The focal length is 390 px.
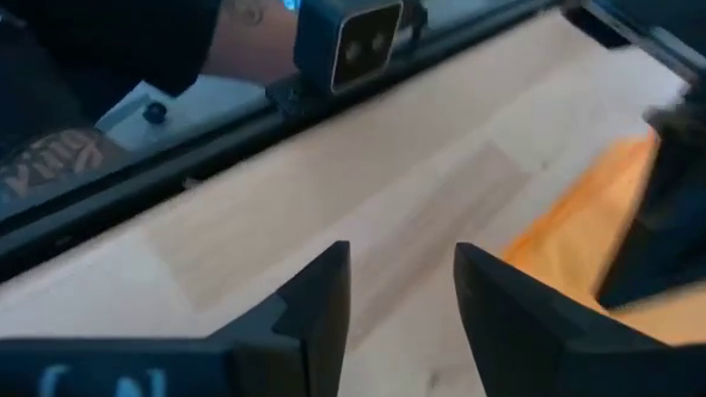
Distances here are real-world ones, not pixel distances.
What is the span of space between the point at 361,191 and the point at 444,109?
0.284 ft

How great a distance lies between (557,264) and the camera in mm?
193

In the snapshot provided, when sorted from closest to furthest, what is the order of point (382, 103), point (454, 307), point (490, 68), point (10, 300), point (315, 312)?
point (315, 312) → point (10, 300) → point (454, 307) → point (382, 103) → point (490, 68)

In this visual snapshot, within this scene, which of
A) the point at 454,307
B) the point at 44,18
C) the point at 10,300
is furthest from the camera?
the point at 44,18

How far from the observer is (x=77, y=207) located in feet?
0.494

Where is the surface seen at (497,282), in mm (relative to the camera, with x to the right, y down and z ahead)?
(30, 18, 80)

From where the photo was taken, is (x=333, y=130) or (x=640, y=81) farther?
(x=640, y=81)

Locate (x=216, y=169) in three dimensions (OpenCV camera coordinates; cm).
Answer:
(-6.3, -1.3, 18.0)

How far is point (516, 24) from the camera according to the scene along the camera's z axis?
0.311 metres

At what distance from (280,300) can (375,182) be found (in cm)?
12.7

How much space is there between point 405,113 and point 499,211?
0.077 m

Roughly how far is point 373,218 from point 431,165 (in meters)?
0.050

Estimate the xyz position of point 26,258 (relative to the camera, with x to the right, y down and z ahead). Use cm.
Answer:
(-11.8, 2.2, 14.1)

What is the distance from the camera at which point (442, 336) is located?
160mm

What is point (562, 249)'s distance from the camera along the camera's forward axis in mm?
199

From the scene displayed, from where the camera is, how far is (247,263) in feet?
0.516

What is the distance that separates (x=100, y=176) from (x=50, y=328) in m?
0.060

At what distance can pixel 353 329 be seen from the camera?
0.153 metres

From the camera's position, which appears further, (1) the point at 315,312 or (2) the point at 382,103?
(2) the point at 382,103

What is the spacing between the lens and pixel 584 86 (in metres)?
0.285

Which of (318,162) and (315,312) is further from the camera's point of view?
(318,162)

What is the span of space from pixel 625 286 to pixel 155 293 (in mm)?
180

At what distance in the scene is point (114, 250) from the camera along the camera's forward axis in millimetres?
148
